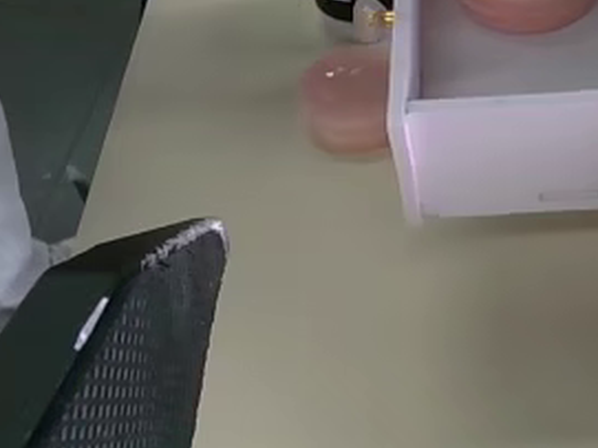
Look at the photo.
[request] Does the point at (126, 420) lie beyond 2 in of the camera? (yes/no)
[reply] yes
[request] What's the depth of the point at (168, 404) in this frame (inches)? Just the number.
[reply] 3.4
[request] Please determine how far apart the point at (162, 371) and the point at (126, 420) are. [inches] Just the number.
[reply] 0.3
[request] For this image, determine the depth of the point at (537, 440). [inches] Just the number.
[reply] 11.4
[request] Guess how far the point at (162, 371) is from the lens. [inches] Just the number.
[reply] 3.3
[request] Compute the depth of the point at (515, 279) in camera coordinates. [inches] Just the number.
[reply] 13.0
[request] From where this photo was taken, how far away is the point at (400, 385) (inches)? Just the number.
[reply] 12.3
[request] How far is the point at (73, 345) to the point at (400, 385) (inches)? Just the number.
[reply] 10.0
